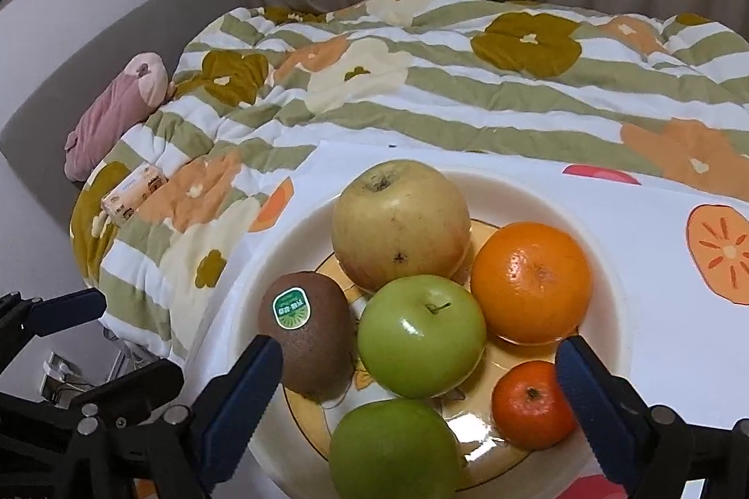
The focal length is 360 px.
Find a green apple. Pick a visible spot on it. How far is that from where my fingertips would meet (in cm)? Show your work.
Where the fingertips would meet: pixel (417, 340), depth ≈ 12.9 cm
Green apple: pixel (421, 336), depth ≈ 12.8 cm
Forward = object depth - fingertip depth = 12.8 - 12.9 = -0.1 cm
Right of the fingertips ≈ 0.1 cm
Down from the fingertips ≈ -0.2 cm
Straight-line distance = sqrt(forward^2 + right^2 + down^2) = sqrt((-0.1)^2 + 0.1^2 + (-0.2)^2) = 0.2 cm
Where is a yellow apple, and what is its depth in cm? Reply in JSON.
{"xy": [400, 230], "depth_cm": 15.3}
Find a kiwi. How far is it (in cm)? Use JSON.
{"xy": [305, 331], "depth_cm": 15.3}
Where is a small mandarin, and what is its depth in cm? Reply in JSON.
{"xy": [531, 403], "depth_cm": 12.3}
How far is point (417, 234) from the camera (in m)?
0.154
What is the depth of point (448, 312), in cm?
13.3
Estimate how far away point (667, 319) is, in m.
0.162
